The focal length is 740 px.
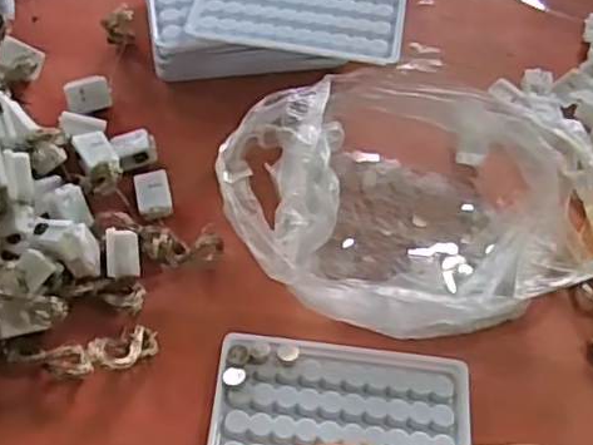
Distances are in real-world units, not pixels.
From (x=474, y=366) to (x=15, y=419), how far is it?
24.7 centimetres

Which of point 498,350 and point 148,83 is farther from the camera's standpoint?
point 148,83

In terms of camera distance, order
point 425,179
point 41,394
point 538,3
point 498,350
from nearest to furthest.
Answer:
point 41,394 < point 498,350 < point 425,179 < point 538,3

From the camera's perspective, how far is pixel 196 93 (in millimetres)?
499

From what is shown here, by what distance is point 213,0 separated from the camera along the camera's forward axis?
1.539 ft

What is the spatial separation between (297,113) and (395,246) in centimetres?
9.9

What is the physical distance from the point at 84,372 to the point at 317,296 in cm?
12.7

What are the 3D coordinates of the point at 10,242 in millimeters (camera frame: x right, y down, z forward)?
(-153, 11, 391)

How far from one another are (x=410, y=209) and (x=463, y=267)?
0.164 ft

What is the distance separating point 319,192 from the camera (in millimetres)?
399

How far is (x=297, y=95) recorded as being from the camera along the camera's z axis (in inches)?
16.72

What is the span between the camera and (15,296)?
36.4cm

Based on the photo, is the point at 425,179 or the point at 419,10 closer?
the point at 425,179

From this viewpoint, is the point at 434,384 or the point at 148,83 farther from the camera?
the point at 148,83

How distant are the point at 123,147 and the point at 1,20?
14.9 centimetres

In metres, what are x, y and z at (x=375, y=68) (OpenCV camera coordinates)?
(0.047, -0.091, 0.445)

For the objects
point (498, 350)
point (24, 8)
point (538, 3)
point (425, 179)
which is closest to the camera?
point (498, 350)

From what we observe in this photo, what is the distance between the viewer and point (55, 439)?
1.196ft

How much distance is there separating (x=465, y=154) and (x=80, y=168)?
0.239 meters

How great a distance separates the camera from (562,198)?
42.8 centimetres

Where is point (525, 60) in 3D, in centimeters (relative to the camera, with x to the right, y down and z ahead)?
(16.4, -11.5, 53.6)

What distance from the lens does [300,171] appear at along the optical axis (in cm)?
40.3

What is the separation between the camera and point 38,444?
1.186ft
